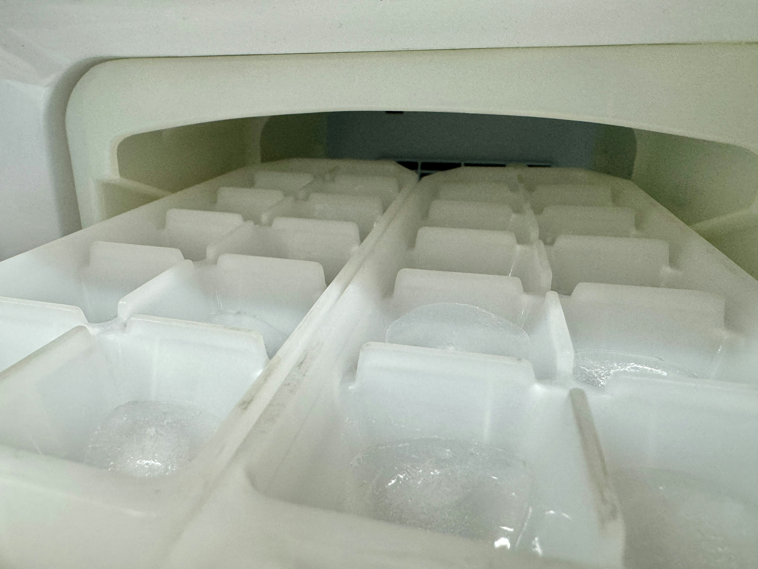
1. So how far away from us is the frosted ice cube @ <443, 488> in this picture? A rough figure will do.
8cm
2. What distance is the spot at <121, 433> from the camera at? A rough figure will do.
8cm
3. How far from the camera would you say the spot at <399, 476> is? A rough figure will do.
8cm
4. How far does the spot at <737, 417> lie from the point of view of this shot? A rough figure will do.
8cm
5. Has the spot at <612, 346> got more than 18cm of space between it and the camera? Reply YES or NO.
NO
